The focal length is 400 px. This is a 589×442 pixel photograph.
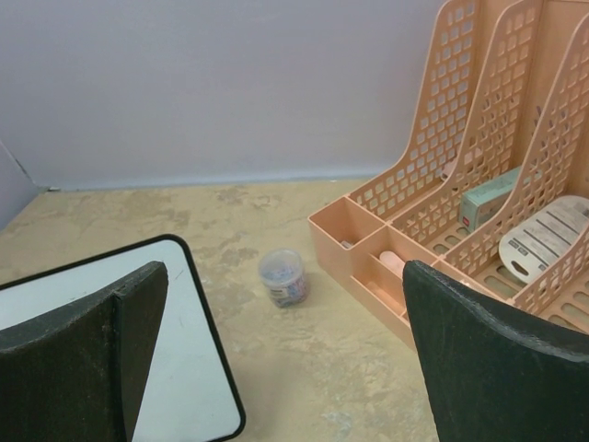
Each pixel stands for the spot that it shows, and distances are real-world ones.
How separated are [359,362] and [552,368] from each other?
40.8 centimetres

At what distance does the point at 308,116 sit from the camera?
68.2cm

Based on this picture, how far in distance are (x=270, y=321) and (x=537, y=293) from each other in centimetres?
30.4

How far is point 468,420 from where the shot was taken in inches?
3.77

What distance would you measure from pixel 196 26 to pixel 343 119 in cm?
27.3

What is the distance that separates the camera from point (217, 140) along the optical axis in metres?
0.754

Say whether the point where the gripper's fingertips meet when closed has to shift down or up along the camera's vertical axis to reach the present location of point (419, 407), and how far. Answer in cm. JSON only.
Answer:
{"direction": "down", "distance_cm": 17.1}

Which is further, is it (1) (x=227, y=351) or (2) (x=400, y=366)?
(1) (x=227, y=351)

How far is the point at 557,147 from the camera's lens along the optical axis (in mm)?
468

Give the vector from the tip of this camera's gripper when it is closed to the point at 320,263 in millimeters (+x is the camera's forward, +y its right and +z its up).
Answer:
(413, 40, -43)

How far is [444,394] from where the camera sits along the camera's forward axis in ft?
0.366

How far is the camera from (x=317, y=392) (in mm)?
432

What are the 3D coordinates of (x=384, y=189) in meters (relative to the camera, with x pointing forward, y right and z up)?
(0.574, 0.128, 0.045)

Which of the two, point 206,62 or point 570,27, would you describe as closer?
point 570,27

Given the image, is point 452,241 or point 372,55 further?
point 372,55

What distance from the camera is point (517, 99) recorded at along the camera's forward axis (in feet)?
1.703

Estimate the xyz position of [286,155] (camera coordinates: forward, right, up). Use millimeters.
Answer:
(744, -15, 121)

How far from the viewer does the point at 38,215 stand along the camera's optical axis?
84.1 cm

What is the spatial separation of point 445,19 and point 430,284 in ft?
1.575

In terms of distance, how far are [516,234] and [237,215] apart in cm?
42.7

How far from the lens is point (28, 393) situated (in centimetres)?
6.9

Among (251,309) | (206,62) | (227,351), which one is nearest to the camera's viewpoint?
(227,351)

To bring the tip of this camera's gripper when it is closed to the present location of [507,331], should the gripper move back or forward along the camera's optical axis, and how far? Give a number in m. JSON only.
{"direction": "back", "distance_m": 0.068}

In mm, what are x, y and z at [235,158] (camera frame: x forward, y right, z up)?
(775, -115, 120)

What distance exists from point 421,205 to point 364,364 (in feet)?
0.665

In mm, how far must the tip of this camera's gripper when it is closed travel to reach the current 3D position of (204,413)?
300

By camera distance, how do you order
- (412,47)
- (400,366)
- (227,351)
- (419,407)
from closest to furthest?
(419,407), (400,366), (227,351), (412,47)
